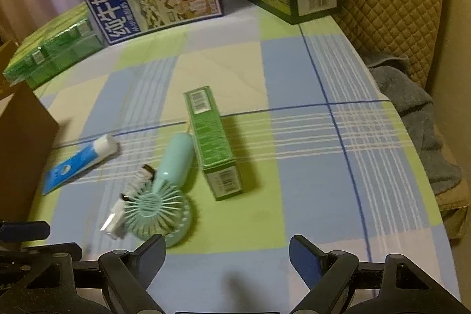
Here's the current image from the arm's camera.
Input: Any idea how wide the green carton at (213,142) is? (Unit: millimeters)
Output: About 31mm.
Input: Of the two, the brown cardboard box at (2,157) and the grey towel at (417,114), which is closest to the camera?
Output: Looks like the brown cardboard box.
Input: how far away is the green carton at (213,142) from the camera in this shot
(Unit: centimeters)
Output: 24cm from the camera.
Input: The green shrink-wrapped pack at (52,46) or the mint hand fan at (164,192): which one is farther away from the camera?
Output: The green shrink-wrapped pack.
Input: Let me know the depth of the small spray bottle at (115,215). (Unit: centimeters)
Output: Its depth is about 26cm.
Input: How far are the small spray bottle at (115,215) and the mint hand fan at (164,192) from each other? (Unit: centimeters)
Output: Best guess: 6cm.
